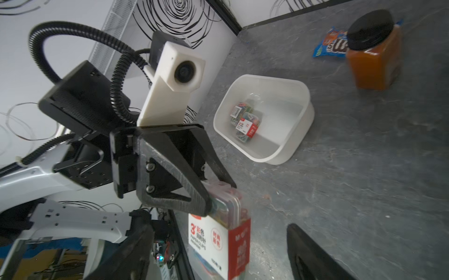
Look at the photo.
[request] what's the side-to-side gap from the fingers to the white storage box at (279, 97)
(Unit: mm)
[reply] right: 143 mm
[request] What vertical jog, in the tool frame, puts the fingertips in line with the white storage box (mm)?
[reply] up: 2 mm
[request] What distance separates the white storage box from the camera (mm)?
[reply] roughly 384 mm
